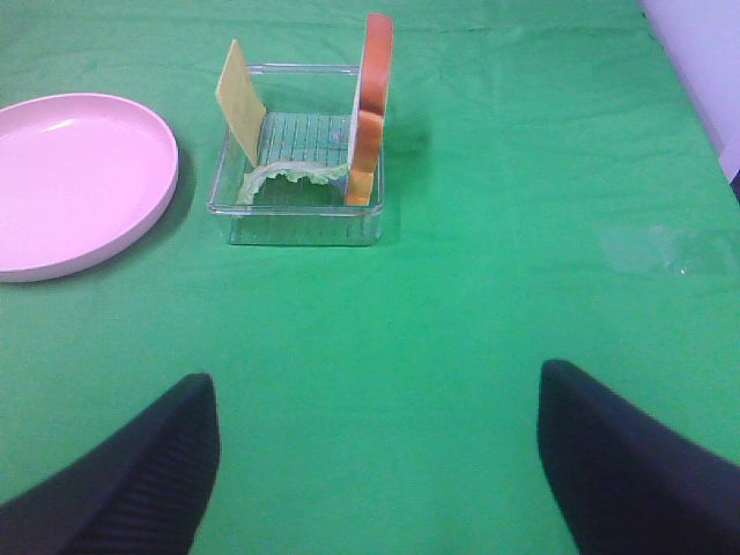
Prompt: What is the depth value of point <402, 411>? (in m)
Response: approximately 0.372 m

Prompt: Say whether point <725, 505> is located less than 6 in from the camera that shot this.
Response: yes

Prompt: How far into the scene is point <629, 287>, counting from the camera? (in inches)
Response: approximately 17.3 in

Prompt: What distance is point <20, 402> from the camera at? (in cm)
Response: approximately 37.2 cm

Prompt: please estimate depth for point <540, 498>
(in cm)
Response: approximately 33.8 cm

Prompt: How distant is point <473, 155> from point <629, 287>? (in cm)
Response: approximately 18.1 cm

